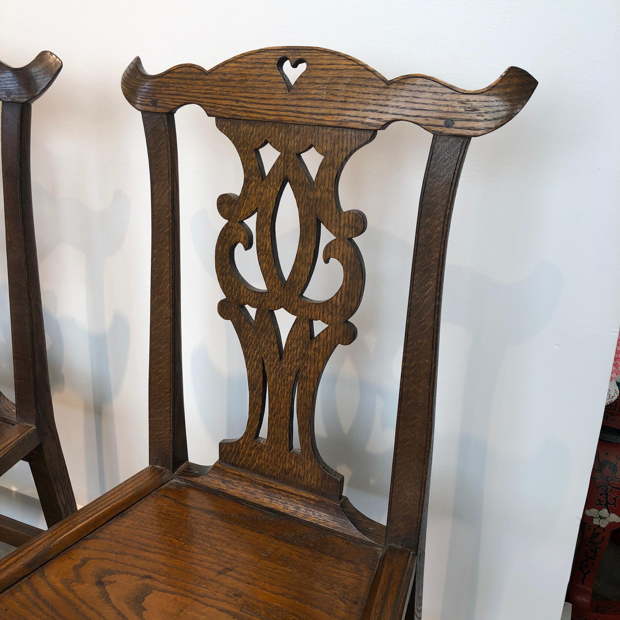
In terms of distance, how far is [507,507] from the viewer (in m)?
0.89

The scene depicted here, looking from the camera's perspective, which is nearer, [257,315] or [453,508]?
[257,315]

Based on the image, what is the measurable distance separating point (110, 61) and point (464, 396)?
82 cm

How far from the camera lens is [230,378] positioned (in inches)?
41.5

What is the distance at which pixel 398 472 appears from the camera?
2.19 feet

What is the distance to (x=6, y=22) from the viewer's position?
1030 millimetres

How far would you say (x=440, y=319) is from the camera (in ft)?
2.38

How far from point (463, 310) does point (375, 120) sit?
0.35m

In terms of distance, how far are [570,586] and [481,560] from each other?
379mm

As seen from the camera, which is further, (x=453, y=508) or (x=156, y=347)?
(x=453, y=508)

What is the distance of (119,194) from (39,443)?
1.53 feet

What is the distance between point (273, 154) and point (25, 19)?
0.55 m

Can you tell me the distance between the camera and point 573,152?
28.0 inches

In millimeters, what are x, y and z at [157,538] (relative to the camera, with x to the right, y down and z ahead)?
(-189, 283, 688)

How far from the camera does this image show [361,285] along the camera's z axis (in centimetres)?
64

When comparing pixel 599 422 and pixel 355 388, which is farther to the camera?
pixel 355 388

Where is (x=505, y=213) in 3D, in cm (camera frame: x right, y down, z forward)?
(27, -13, 77)

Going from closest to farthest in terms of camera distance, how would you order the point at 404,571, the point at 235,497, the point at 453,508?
the point at 404,571 → the point at 235,497 → the point at 453,508

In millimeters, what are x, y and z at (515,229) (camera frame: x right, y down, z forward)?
(283, -111, 768)

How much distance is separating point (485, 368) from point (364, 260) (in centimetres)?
25

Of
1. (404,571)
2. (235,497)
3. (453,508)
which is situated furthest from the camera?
(453,508)

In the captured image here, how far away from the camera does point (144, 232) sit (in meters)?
1.04

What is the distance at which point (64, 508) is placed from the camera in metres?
1.02
